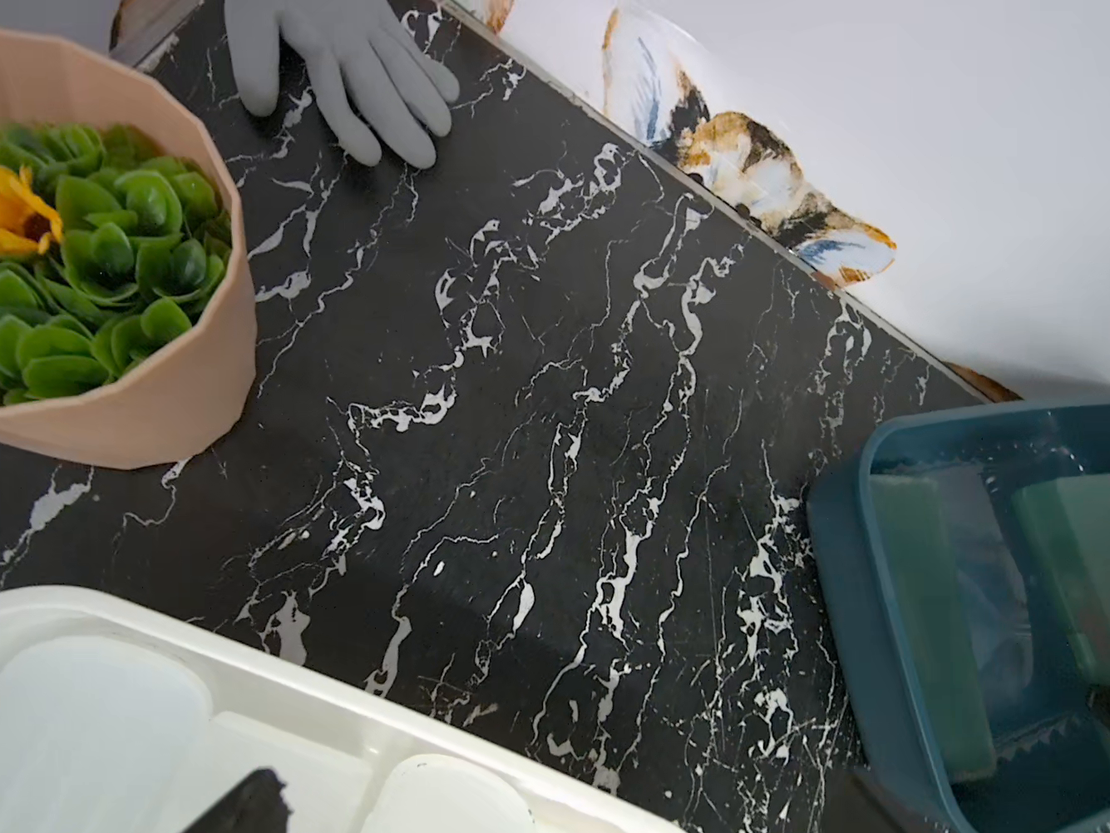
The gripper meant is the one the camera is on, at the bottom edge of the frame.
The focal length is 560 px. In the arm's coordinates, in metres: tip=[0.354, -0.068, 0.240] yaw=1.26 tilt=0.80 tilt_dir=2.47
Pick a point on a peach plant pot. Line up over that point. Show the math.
Peach plant pot: pixel (39, 256)
Spot straight below the gripper: (417, 697)
Gap right in the picture ≈ -0.143 m
Gap up in the picture ≈ 0.140 m
Picture right, in the arm's axes = (cos(yaw), sin(yaw)) = (cos(1.26), sin(1.26)) = (0.306, 0.952)
Picture up, in the arm's axes = (-sin(yaw), cos(yaw)) = (-0.952, 0.306)
Move = gap right × picture right + gap up × picture up = -0.143 × (0.306, 0.952) + 0.140 × (-0.952, 0.306) = (-0.177, -0.093) m
Target = tip + move = (0.354, -0.068) + (-0.177, -0.093) = (0.177, -0.161) m
Length of the move = √((-0.177)² + (-0.093)²) = 0.200 m
Lined up to begin with (within 0.02 m)? 0.200 ≥ 0.02, so no
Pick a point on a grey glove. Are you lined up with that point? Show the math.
Grey glove: pixel (350, 73)
Spot straight below the gripper: (417, 697)
Gap right in the picture ≈ -0.066 m
Gap up in the picture ≈ 0.353 m
Picture right, in the arm's axes = (cos(yaw), sin(yaw)) = (cos(1.26), sin(1.26)) = (0.306, 0.952)
Picture up, in the arm's axes = (-sin(yaw), cos(yaw)) = (-0.952, 0.306)
Move = gap right × picture right + gap up × picture up = -0.066 × (0.306, 0.952) + 0.353 × (-0.952, 0.306) = (-0.356, 0.045) m
Target = tip + move = (0.354, -0.068) + (-0.356, 0.045) = (-0.002, -0.023) m
Length of the move = √((-0.356)² + 0.045²) = 0.359 m
Lined up (within 0.02 m)? 0.359 ≥ 0.02, so no
